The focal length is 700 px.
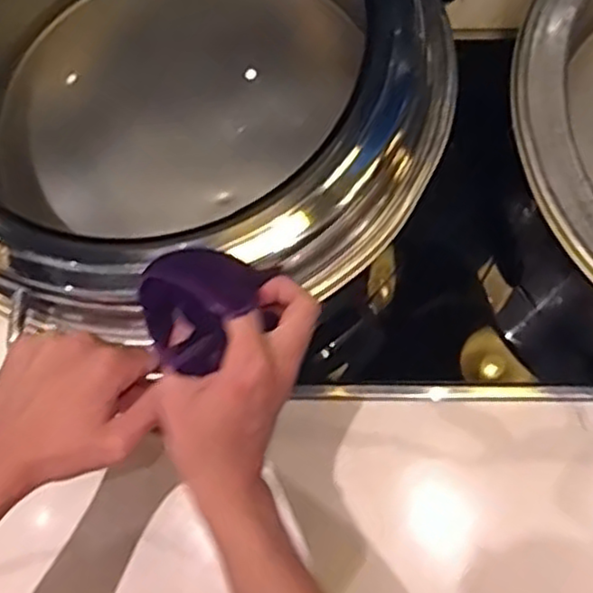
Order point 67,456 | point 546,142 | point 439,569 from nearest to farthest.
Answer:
point 67,456
point 546,142
point 439,569

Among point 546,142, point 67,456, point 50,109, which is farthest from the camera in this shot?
point 50,109

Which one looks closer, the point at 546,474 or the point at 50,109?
the point at 546,474

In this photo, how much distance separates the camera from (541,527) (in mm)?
563

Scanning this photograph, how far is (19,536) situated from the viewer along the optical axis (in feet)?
1.946

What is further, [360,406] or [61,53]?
[61,53]

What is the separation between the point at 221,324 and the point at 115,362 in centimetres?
7.2

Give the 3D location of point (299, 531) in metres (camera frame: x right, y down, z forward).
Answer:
(0.004, 0.191, 0.573)

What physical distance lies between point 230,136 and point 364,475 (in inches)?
12.65

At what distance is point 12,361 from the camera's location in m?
0.436

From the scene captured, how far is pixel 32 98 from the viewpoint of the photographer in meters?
0.648

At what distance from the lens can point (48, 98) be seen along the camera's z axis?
0.650 metres

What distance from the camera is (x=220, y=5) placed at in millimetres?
648

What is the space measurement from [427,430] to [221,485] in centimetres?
24.8

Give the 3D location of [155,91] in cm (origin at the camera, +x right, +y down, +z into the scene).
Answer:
(-12.8, -18.8, 65.5)

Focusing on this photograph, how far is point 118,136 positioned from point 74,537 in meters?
0.347

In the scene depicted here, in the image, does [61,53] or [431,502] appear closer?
[431,502]

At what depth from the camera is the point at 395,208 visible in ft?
1.609

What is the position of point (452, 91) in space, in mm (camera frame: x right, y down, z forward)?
(115, -151, 507)

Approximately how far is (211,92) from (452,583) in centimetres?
47.2

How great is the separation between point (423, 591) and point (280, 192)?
335 millimetres

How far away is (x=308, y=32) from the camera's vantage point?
24.80 inches

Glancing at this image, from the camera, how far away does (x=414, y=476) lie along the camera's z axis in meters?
0.576
